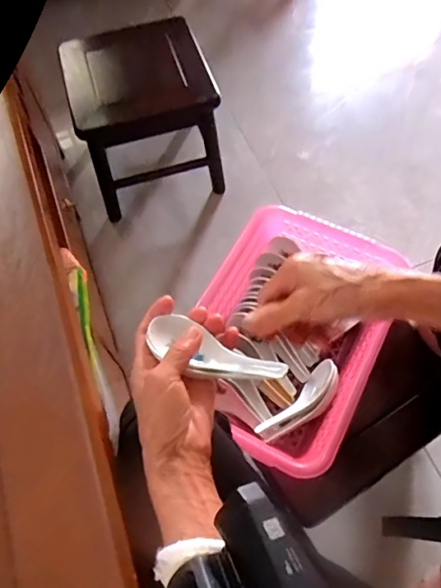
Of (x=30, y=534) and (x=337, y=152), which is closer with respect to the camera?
(x=30, y=534)

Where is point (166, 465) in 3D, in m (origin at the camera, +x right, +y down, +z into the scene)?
(-0.039, 0.124, 0.335)

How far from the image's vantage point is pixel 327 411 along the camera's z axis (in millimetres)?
547

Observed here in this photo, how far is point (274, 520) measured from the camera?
10.74 inches

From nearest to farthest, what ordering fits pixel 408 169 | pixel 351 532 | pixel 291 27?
1. pixel 351 532
2. pixel 408 169
3. pixel 291 27

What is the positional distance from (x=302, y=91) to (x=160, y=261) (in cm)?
62.7

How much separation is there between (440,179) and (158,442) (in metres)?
1.015

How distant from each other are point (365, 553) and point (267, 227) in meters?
0.540

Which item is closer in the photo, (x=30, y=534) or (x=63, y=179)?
(x=30, y=534)

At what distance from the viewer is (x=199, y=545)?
0.292 m

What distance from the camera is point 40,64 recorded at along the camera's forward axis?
59.20 inches

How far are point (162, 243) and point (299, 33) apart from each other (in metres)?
0.960

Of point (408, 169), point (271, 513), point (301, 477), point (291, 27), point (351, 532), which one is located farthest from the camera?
point (291, 27)

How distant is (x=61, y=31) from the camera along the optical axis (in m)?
1.489

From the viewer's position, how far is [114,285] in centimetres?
101.7

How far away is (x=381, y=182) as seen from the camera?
1096 mm

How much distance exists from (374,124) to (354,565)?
968 mm

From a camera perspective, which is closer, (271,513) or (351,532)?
(271,513)

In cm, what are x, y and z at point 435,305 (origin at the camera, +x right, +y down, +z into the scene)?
(15.6, 0.8, 33.7)

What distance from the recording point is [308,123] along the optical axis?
1162mm

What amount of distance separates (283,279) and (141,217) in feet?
2.447

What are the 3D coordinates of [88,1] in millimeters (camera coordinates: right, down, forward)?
(-421, -933, 1481)

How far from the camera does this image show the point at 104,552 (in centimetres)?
32.1
